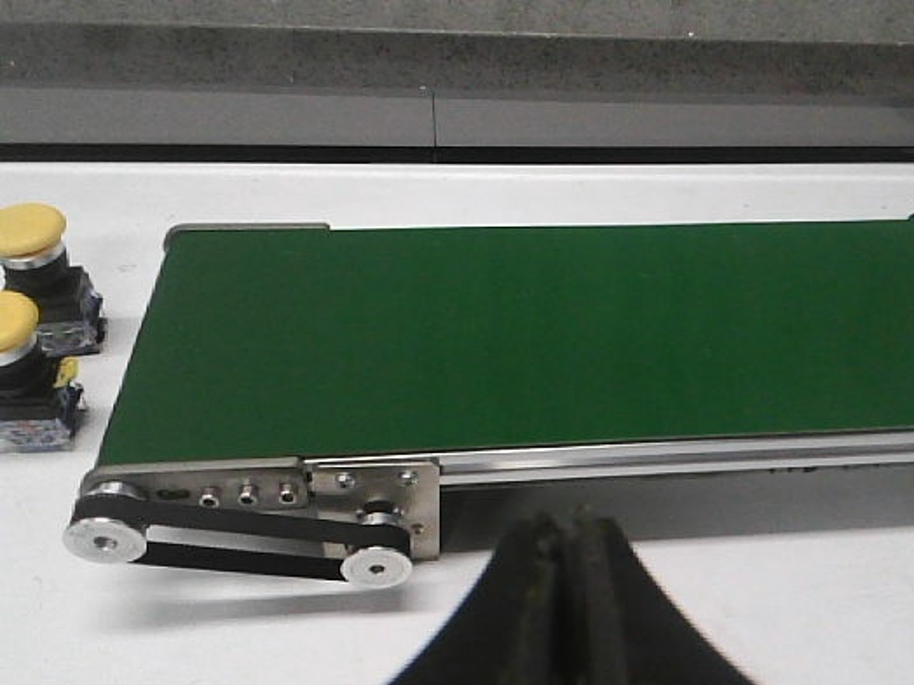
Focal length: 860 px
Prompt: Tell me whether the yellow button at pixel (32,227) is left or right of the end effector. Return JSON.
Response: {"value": "left"}

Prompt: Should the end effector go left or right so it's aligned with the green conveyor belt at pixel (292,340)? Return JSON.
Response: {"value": "left"}

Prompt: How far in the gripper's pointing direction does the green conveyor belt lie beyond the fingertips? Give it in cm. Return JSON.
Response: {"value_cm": 26.8}

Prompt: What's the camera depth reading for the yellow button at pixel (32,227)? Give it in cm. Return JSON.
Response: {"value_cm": 41.7}

